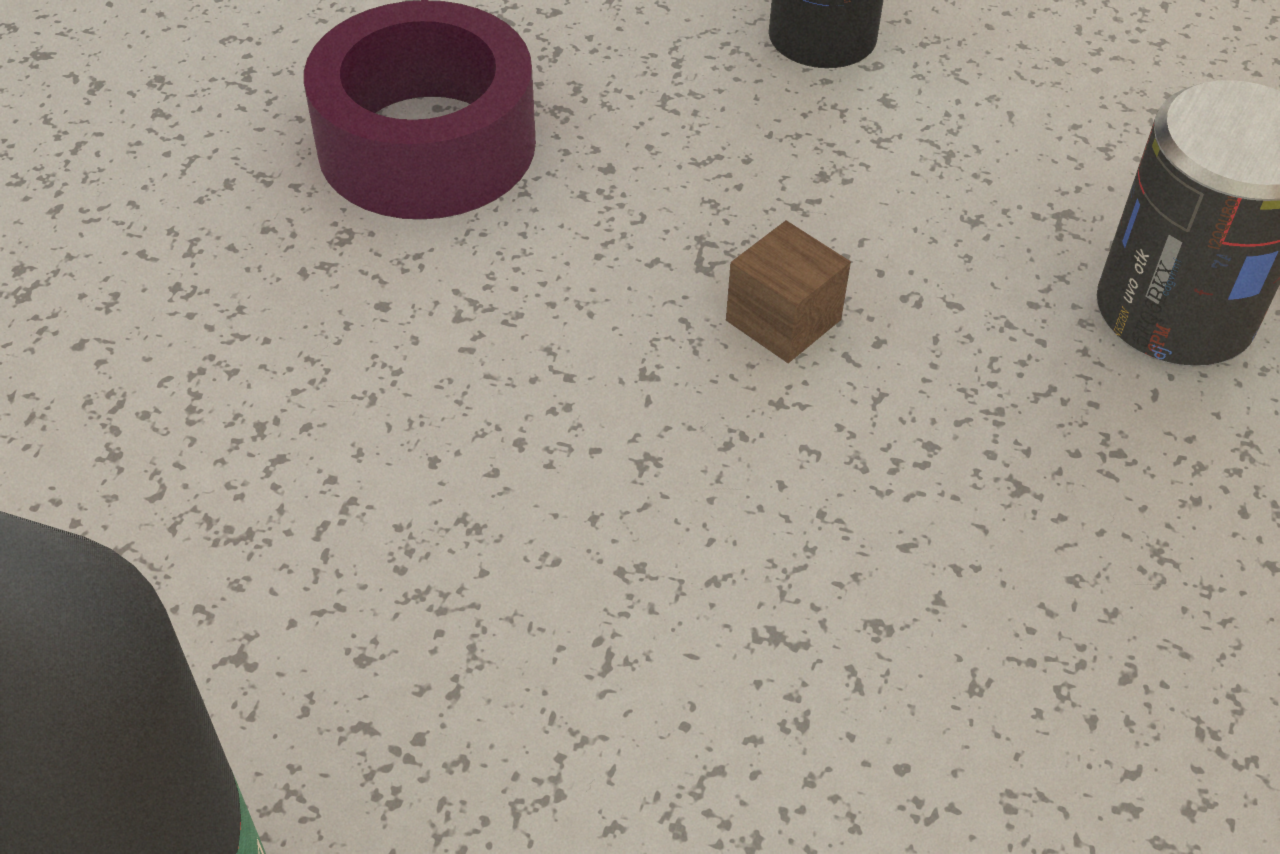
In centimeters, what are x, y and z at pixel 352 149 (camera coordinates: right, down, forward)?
(-13.6, -13.2, 74.4)

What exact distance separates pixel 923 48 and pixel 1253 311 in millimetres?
259

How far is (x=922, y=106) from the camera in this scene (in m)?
0.828

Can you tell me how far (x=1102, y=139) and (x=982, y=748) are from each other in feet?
1.203

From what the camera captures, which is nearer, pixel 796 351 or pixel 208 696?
pixel 208 696

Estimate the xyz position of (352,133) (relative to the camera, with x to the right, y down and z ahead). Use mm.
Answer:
(-135, -138, 736)

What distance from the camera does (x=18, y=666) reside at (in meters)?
0.307

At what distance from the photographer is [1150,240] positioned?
67.4cm

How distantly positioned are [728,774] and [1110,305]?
0.292 m

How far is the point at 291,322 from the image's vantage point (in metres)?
0.725

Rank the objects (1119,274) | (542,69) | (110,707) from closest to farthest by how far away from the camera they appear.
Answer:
1. (110,707)
2. (1119,274)
3. (542,69)

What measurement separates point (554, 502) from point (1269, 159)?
1.068 feet

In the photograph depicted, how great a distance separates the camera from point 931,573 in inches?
25.27

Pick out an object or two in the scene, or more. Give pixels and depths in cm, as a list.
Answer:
- cube (787,290): 68.9 cm

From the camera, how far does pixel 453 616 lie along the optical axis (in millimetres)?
626

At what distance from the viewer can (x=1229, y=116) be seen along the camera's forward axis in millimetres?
656

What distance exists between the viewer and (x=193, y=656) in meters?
0.613

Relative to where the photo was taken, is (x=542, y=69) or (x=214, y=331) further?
(x=542, y=69)
